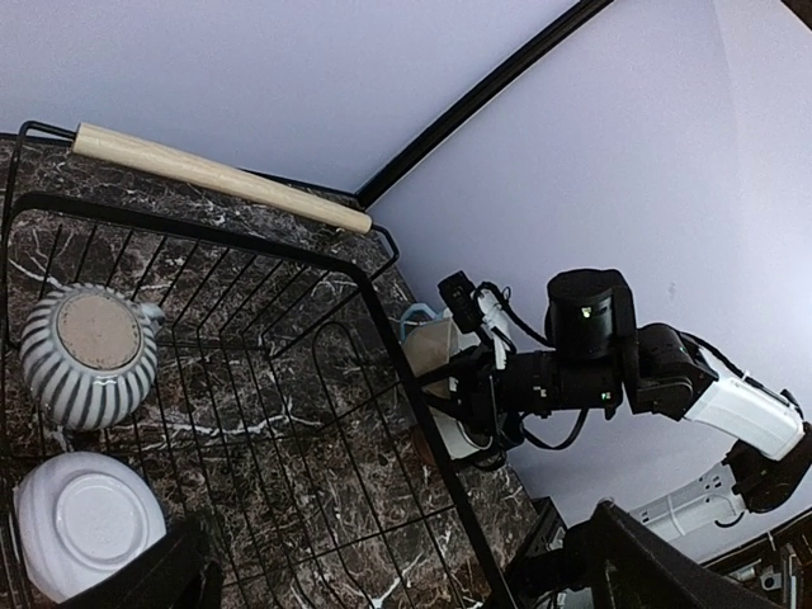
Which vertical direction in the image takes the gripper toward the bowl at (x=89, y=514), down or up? down
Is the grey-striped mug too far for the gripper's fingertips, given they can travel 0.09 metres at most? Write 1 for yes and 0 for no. 1
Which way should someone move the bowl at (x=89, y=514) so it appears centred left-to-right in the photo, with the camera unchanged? right
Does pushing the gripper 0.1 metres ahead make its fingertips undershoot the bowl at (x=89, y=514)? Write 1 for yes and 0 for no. 0
